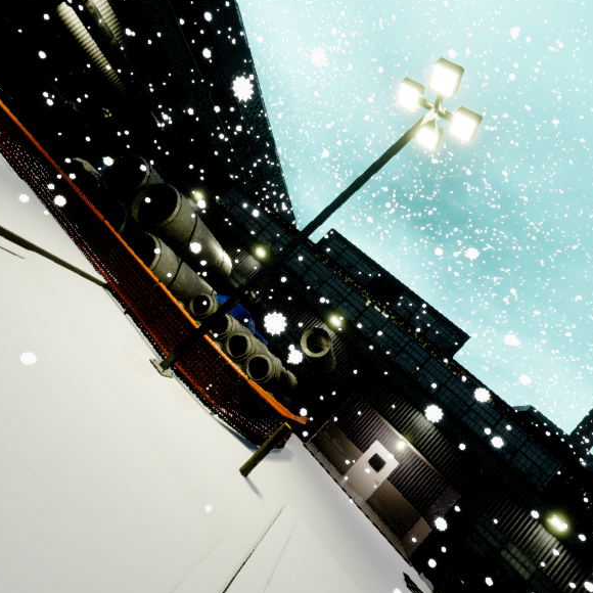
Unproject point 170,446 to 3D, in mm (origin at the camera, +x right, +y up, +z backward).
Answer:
(-2047, -2435, -5256)

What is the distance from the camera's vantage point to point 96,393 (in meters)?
4.96

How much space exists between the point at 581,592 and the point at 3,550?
61.0ft

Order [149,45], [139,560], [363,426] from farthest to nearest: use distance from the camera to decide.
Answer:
[149,45]
[363,426]
[139,560]

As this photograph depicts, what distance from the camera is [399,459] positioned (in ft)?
53.0

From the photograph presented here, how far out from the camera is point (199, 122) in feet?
79.4

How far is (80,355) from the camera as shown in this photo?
215 inches

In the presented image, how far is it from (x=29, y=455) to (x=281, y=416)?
6.58 metres

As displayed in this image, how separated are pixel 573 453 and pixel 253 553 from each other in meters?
39.3

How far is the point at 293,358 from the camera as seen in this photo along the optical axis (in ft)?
11.7

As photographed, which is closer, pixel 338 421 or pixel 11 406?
pixel 11 406

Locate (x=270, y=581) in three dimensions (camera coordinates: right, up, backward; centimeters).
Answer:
(-34, -371, -417)

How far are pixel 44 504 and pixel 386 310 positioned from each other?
51.1 feet

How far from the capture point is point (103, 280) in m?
9.05

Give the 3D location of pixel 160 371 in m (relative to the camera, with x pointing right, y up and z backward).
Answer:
(-3.09, -1.71, -7.38)

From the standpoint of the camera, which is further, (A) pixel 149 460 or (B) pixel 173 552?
(A) pixel 149 460

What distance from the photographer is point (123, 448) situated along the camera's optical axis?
4.39 metres

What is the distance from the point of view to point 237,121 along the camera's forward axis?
87.5ft

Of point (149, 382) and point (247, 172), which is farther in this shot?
point (247, 172)

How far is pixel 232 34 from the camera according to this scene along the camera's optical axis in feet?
71.5

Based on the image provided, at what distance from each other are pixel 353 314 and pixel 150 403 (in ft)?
41.5

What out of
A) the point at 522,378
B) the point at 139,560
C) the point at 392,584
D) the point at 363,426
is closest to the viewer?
the point at 522,378

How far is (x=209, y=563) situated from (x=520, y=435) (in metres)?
15.3
